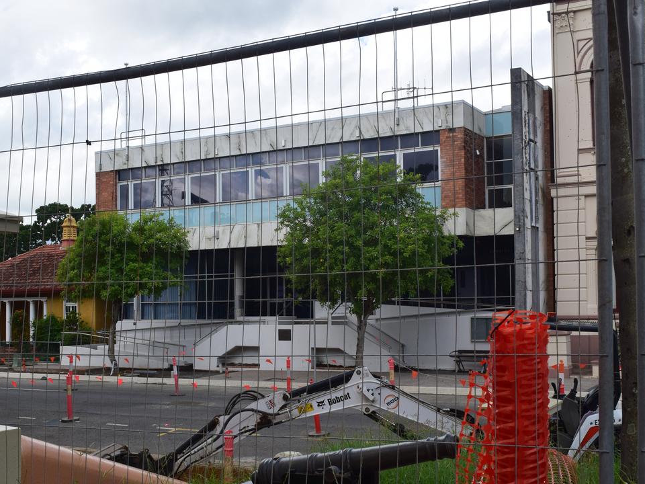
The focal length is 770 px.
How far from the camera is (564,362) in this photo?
4.08 meters

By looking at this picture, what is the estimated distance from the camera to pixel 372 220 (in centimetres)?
408

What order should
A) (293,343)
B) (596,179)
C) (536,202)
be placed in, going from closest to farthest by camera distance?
(596,179), (536,202), (293,343)

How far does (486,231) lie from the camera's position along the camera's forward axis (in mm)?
3837

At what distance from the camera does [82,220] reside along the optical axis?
5.02 m

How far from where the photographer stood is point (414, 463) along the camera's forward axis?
423 centimetres

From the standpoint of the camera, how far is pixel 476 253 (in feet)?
11.5

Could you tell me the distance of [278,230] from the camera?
4387 mm

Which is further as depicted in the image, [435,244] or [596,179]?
[435,244]

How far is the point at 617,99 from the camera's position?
171 inches

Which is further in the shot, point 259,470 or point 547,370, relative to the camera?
point 259,470

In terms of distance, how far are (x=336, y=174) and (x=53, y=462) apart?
300 cm

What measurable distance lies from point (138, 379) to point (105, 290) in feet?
2.06

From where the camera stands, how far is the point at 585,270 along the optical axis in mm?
3369

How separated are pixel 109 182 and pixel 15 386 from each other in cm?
178

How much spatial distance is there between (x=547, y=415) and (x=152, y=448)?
656 cm

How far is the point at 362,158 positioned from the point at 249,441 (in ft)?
17.4

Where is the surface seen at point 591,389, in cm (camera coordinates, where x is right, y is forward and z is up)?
(253, 732, -139)

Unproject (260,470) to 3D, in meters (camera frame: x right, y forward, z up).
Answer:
(-0.37, 4.57, -1.35)

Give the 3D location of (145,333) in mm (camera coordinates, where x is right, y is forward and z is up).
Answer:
(-1106, 4812, -568)

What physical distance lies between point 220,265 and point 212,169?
108cm

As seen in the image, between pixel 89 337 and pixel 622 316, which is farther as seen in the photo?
pixel 89 337

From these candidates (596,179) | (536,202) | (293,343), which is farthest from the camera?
(293,343)
